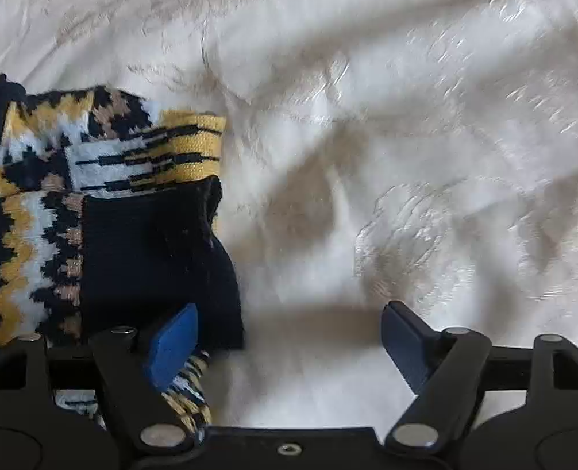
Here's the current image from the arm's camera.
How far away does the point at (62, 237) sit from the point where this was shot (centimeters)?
16.7 centimeters
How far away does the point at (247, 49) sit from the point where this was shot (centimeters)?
20.6 centimeters
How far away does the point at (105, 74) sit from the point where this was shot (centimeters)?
20.6 centimeters
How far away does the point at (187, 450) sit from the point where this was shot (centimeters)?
5.5 centimeters
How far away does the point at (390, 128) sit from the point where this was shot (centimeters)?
18.0 centimeters
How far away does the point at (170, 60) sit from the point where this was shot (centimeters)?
20.7 centimeters
